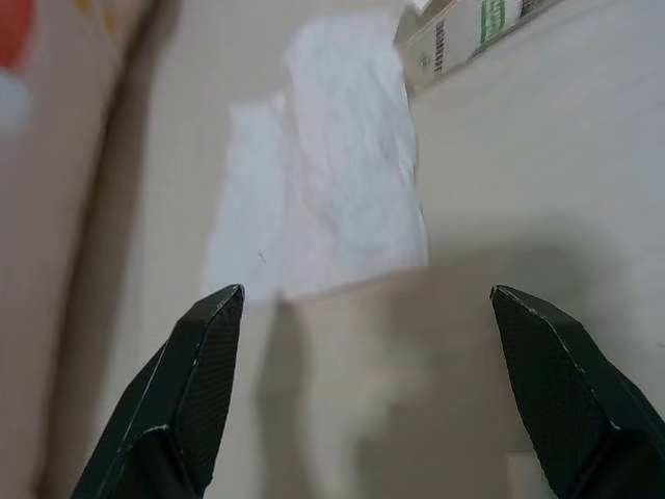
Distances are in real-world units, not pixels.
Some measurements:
Input: Measure the straight-line distance from pixel x=600, y=455 to pixel x=409, y=257.
Output: about 0.066 m
Input: Which is the more faraway one, pixel x=368, y=74 or the small printed carton near x=468, y=31?
Output: pixel x=368, y=74
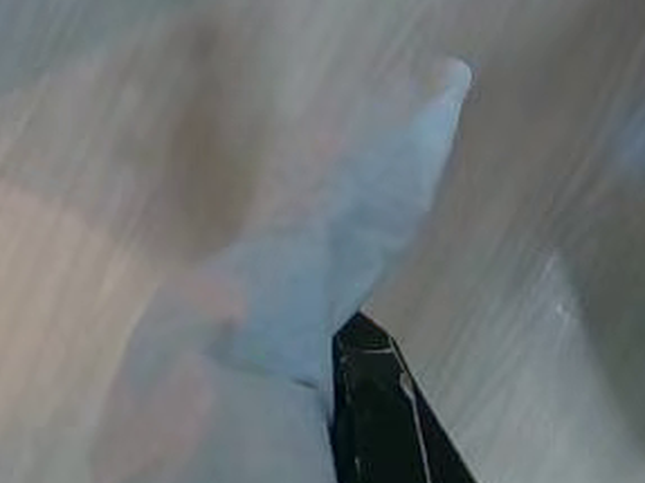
Input: Measure the straight-line distance from pixel x=556, y=374 to the white tissue near x=255, y=360.
Output: about 0.639 m
Input: Which is the more faraway one, the white tissue near x=255, y=360 or pixel x=135, y=147?
Output: pixel x=135, y=147
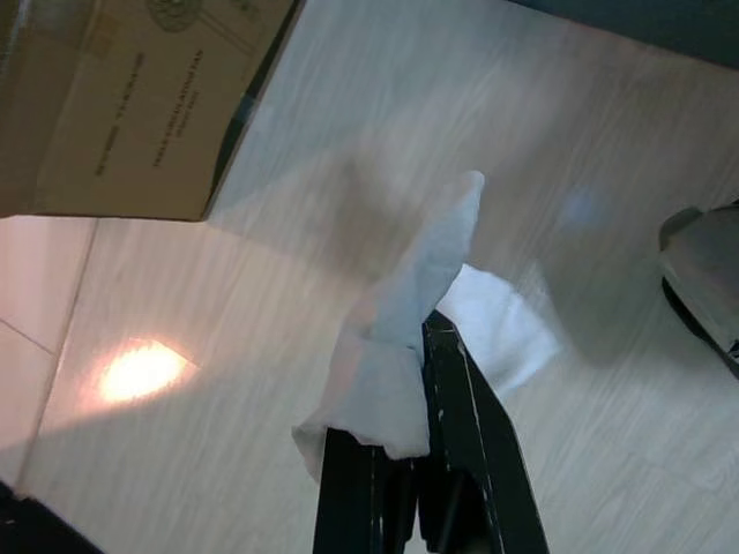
Input: Measure the straight-line distance from the box near x=128, y=104 to the tissue near x=410, y=313.
Output: about 0.580 m
Input: Which is the more faraway one, pixel x=667, y=87 or the box near x=128, y=104?
Output: pixel x=667, y=87
